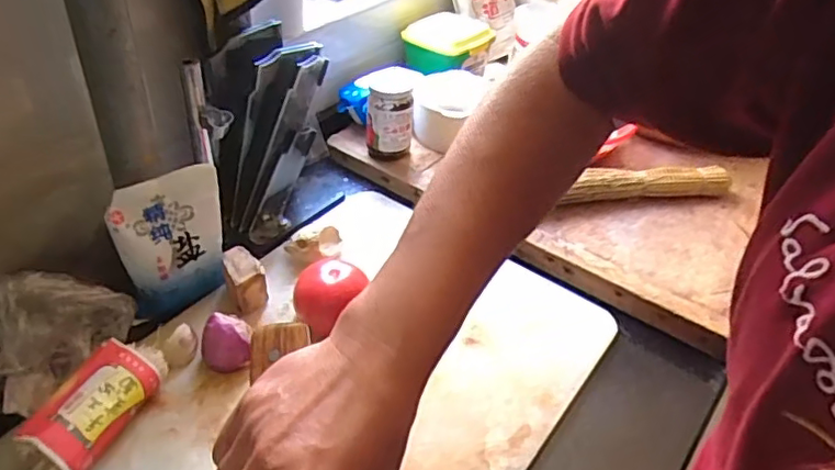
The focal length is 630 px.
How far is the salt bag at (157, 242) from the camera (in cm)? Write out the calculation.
Endpoints: (152, 178), (195, 302)
Physical size ≈ 13.2 cm
Size in pixels = √((195 − 152)² + (302 − 178)²) = 131 px
Depth = focal length × physical size / size in pixels = 630 × 13.2 / 131 = 63.5 cm
